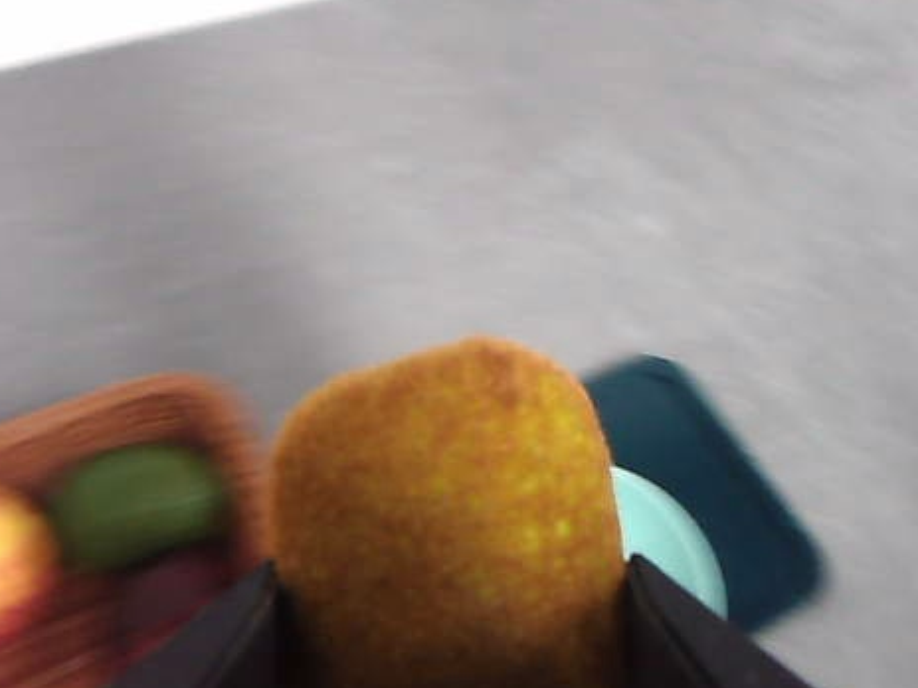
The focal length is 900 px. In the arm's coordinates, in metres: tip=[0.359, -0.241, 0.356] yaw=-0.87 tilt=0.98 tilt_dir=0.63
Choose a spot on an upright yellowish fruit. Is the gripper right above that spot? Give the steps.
Upright yellowish fruit: at (454, 588)
Going straight down, the gripper lands at: (465, 585)
Error right in the image ≈ -0.003 m
Error up in the image ≈ -0.008 m
Image right, in the arm's axes = (cos(yaw), sin(yaw)) = (cos(-0.87), sin(-0.87)) = (0.645, -0.764)
Image up, in the arm's axes = (-sin(yaw), cos(yaw)) = (0.764, 0.645)
Move = error right × image right + error up × image up = -0.003 × (0.645, -0.764) + (-0.008) × (0.764, 0.645) = (-0.008, -0.003) m
Goal = tip + move = (0.359, -0.241) + (-0.008, -0.003) = (0.351, -0.244) m
Length of the move = √((-0.008)² + (-0.003)²) = 0.009 m
Lined up (within 0.02 m)? 0.009 < 0.02, so yes
